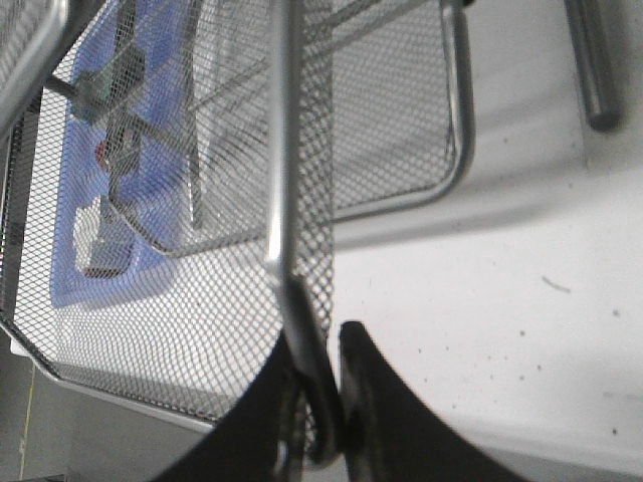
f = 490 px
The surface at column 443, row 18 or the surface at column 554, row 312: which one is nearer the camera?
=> The surface at column 443, row 18 is closest.
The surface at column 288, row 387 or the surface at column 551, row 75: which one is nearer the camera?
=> The surface at column 288, row 387 is closest.
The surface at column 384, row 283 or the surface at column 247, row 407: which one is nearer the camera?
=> The surface at column 247, row 407 is closest.
